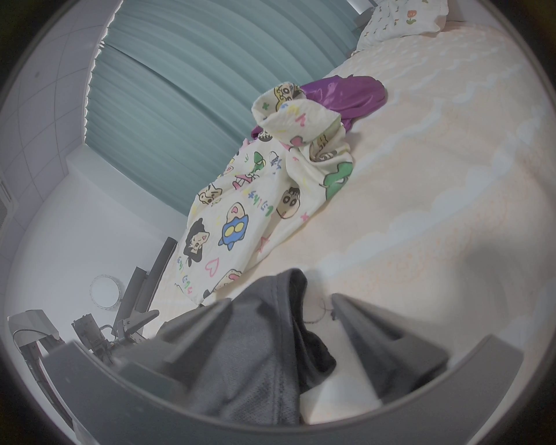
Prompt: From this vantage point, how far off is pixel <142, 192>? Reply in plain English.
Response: The z-distance from the camera to pixel <142, 192> is 1.88 m.

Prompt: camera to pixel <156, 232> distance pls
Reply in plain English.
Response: The camera sees pixel <156, 232> at a depth of 1.94 m.

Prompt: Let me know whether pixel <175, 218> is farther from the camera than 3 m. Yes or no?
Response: No

